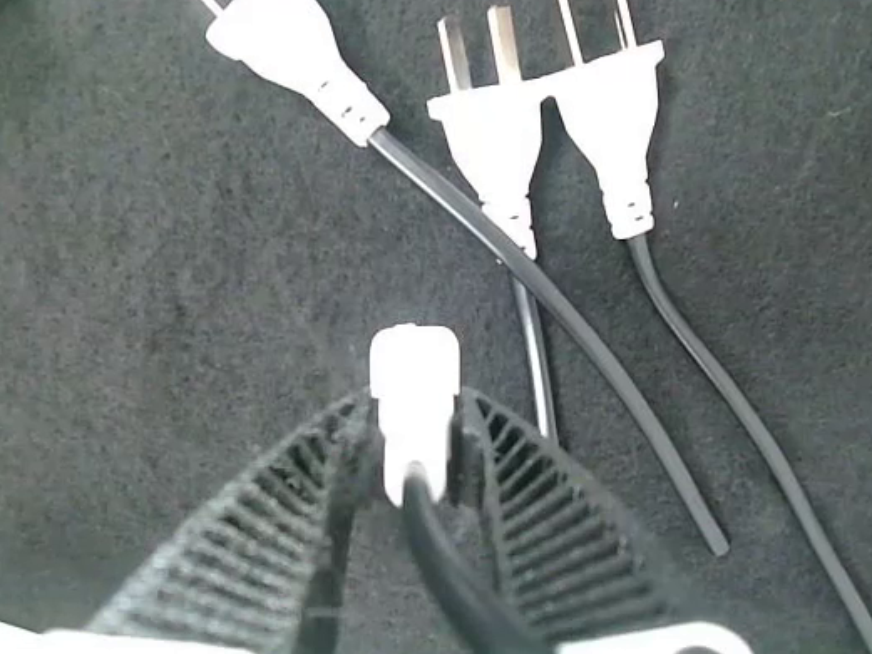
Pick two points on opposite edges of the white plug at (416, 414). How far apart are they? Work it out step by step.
Real size ~ 1.3 cm
Edges: (377, 414), (454, 414)
Apparent size = 454 - 377 = 77 px
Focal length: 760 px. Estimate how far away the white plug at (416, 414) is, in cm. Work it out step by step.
Distance from the camera = focal length * real size / apparent size = 760 * 1.3 / 77 = 12.8 cm
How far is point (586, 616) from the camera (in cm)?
8.7
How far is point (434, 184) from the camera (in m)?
0.167
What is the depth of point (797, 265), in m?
0.170
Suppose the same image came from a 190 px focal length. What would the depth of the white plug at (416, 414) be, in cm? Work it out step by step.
Distance from the camera = focal length * real size / apparent size = 190 * 1.3 / 77 = 3.2 cm
